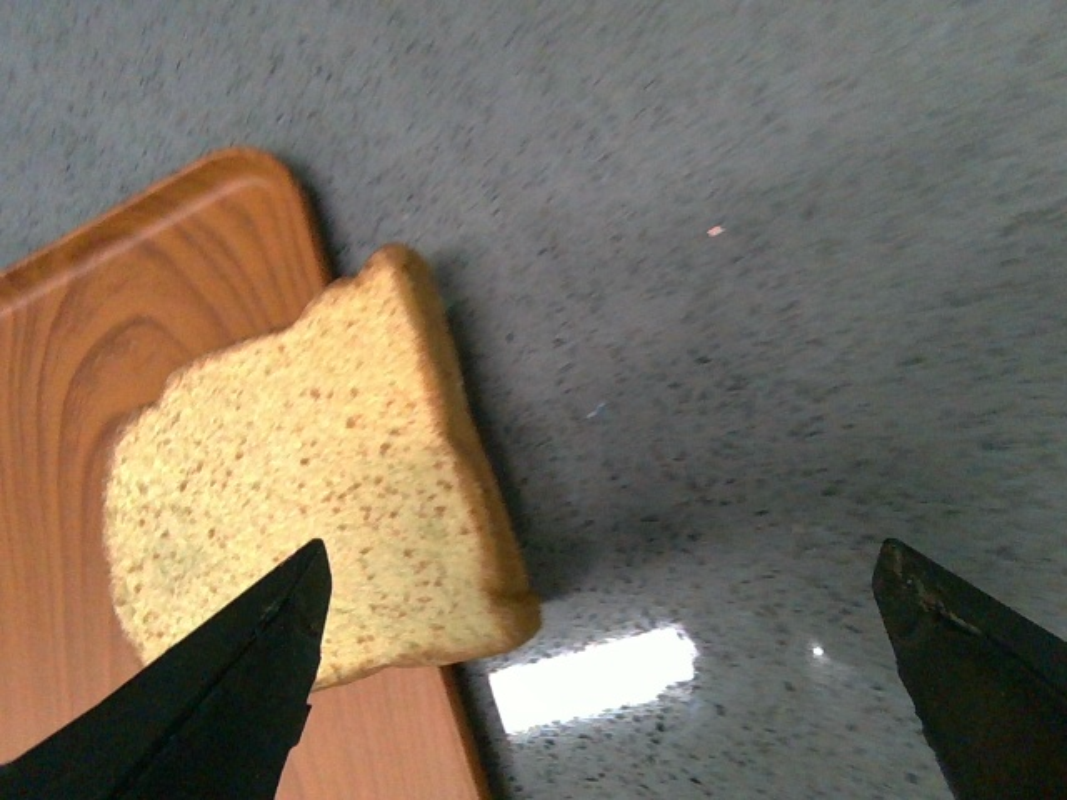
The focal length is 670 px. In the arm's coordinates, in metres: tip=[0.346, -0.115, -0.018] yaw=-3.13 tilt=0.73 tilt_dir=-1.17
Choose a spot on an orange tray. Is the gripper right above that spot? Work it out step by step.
Orange tray: pixel (117, 334)
Where the gripper would land: (667, 533)
Offset right in the picture ≈ -0.201 m
Offset up in the picture ≈ 0.068 m
Picture right, in the arm's axes = (cos(yaw), sin(yaw)) = (cos(-3.13), sin(-3.13)) = (-1.000, -0.012)
Picture up, in the arm's axes = (-sin(yaw), cos(yaw)) = (0.012, -1.000)
Move = offset right * picture right + offset up * picture up = -0.201 * (-1.000, -0.012) + 0.068 * (0.012, -1.000) = (0.202, -0.066) m
Goal = tip + move = (0.346, -0.115) + (0.202, -0.066) = (0.548, -0.181) m
Length of the move = sqrt(0.202^2 + (-0.066)^2) = 0.213 m
Lined up (within 0.02 m)? 0.213 >= 0.02, so no
